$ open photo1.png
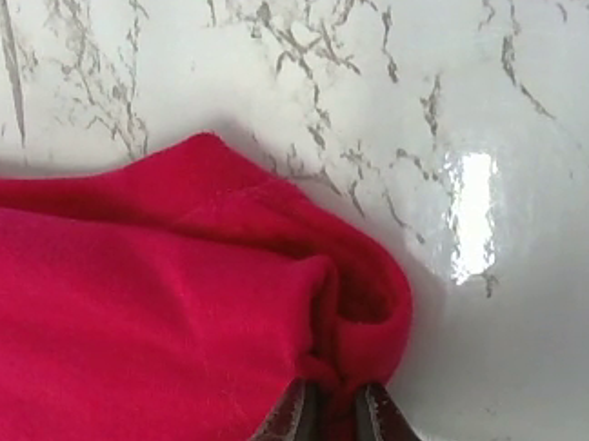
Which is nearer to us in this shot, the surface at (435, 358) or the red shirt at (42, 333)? The surface at (435, 358).
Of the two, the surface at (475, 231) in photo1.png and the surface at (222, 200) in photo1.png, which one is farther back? The surface at (222, 200) in photo1.png.
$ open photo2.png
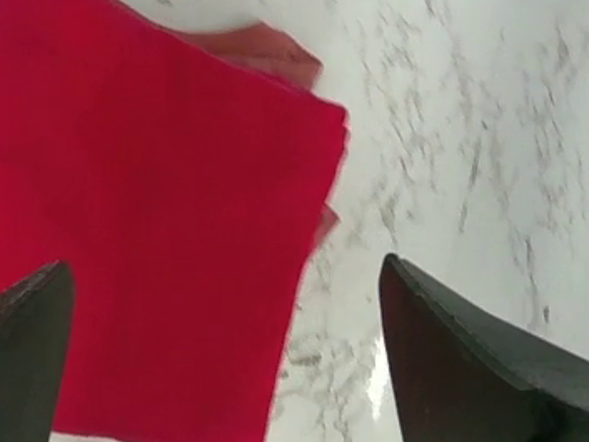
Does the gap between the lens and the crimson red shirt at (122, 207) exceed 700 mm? No.
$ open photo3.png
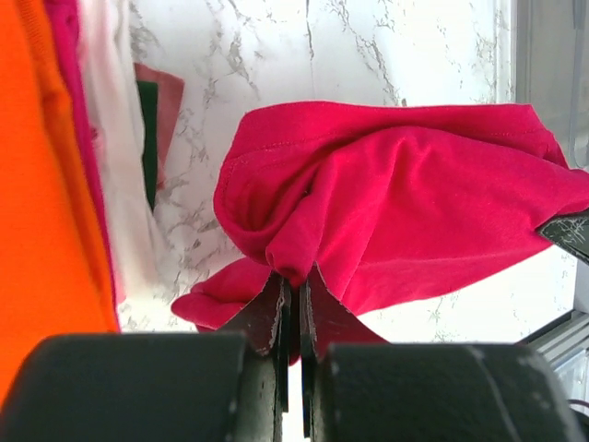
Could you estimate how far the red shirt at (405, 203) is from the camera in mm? Roughly 171 mm.
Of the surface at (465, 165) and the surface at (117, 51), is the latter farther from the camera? Yes.
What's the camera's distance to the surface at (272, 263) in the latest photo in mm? Roughly 122 mm.
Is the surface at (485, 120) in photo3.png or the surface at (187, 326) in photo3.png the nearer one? The surface at (485, 120) in photo3.png.
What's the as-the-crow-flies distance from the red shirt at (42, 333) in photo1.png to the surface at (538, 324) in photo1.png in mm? Roughly 126 mm.
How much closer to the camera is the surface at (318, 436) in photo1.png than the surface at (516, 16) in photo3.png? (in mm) 309 mm.
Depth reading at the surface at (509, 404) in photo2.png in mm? Roughly 84 mm.
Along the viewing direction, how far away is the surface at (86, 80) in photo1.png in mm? Roughly 177 mm.
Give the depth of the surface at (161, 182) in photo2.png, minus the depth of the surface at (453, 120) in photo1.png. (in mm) 205 mm.
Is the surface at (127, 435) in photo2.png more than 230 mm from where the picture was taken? Yes.
